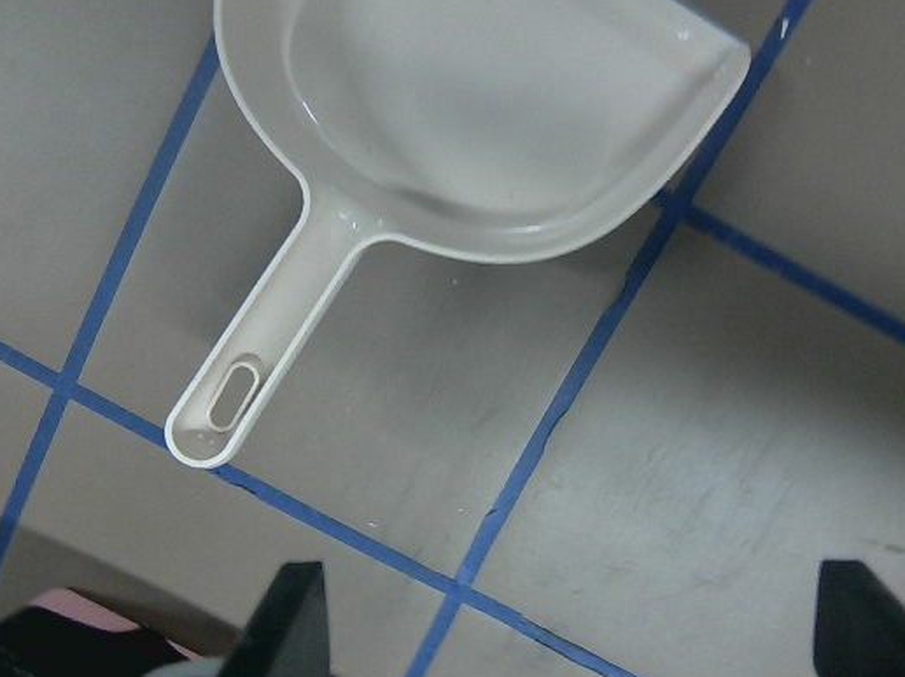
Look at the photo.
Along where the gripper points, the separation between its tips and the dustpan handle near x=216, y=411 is 0.187 m.
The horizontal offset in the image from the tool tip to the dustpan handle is 0.142 m to the left.
